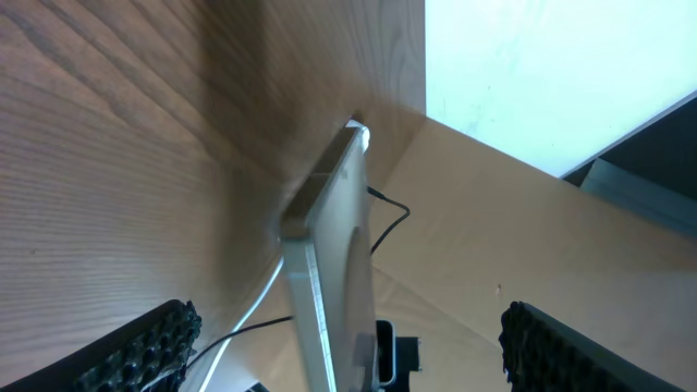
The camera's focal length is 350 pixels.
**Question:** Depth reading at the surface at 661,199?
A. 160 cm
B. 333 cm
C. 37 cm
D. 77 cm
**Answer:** D

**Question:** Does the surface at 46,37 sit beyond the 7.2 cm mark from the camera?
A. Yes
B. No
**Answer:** A

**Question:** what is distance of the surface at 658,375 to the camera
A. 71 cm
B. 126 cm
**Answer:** A

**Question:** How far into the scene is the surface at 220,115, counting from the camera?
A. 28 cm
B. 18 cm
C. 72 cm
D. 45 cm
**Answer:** A

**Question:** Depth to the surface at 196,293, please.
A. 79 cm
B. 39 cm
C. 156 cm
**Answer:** B

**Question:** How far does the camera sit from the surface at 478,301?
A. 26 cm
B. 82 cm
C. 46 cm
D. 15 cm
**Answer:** B

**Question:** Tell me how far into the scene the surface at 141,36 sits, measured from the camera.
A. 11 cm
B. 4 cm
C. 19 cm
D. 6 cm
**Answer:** C

